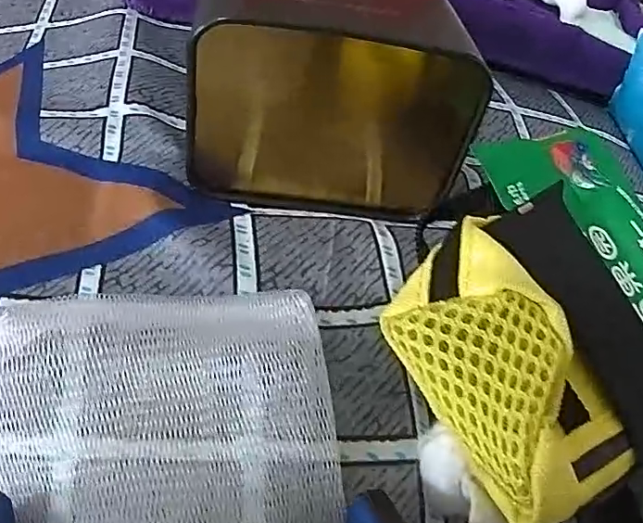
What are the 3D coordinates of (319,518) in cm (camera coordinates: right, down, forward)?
(0.1, 5.5, 11.5)

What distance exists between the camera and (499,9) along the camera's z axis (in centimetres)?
24.8

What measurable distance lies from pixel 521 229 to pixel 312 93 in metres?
0.06

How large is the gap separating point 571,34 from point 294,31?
194mm

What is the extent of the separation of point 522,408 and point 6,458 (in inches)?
4.29

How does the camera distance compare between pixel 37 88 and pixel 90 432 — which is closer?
pixel 90 432

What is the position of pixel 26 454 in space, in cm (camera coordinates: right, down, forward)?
(-6.4, 4.2, 10.8)

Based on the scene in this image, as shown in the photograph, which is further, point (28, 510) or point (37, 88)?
point (37, 88)

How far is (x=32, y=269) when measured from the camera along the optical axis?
14.0cm

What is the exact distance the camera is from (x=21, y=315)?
12.9 cm

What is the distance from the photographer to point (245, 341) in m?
0.14

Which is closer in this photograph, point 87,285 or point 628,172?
point 87,285

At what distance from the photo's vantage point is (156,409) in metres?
0.12

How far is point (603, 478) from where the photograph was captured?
10.6cm

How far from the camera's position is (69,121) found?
0.18 metres

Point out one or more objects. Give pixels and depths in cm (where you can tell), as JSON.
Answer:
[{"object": "black strap", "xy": [614, 375], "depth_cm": 12.3}, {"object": "white mesh bag", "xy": [158, 503]}, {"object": "yellow mesh pouch", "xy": [496, 392]}]

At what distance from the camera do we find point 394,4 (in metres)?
0.15

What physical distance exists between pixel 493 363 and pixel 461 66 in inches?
3.05
